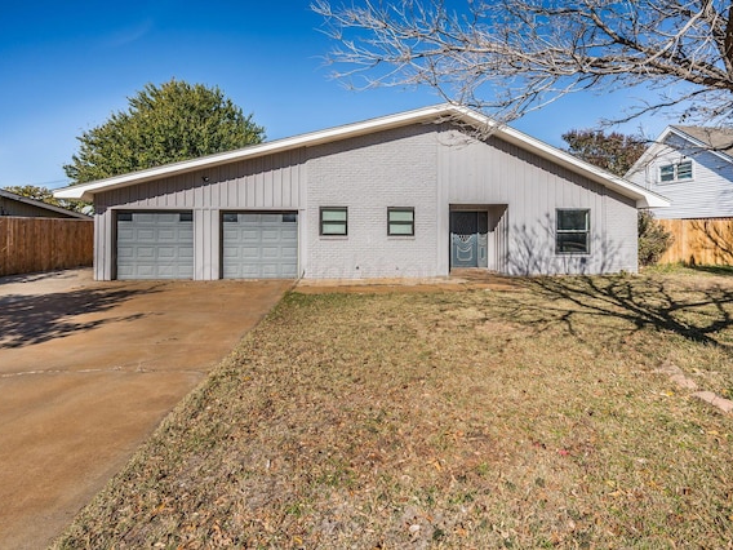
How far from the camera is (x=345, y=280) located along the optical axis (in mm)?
12859

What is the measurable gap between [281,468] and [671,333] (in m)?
5.82

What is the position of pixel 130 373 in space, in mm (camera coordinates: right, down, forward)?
(-2544, 1068, 4485)

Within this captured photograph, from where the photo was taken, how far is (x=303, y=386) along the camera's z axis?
158 inches

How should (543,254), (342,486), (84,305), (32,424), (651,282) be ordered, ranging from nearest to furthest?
(342,486)
(32,424)
(84,305)
(651,282)
(543,254)

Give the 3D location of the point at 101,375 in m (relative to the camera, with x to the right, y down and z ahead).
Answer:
(-2.83, 1.07, 4.44)

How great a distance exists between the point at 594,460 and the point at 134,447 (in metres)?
3.15

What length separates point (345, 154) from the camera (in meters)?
13.2

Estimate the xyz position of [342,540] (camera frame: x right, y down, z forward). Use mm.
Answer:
(-116, 1307, 2022)

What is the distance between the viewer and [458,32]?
385cm

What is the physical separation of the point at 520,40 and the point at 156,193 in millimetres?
12028

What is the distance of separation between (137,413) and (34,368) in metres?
2.15

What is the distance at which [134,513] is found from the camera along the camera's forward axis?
222cm

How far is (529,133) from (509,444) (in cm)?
1207

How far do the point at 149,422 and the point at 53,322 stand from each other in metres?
5.19

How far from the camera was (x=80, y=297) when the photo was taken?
973 centimetres

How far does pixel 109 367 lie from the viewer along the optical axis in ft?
15.4

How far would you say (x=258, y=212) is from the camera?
13329 mm

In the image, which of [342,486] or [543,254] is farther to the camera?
[543,254]

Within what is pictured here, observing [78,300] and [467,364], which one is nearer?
[467,364]

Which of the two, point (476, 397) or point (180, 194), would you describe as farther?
point (180, 194)

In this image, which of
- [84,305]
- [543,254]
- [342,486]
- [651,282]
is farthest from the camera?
[543,254]

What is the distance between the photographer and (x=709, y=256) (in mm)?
16522
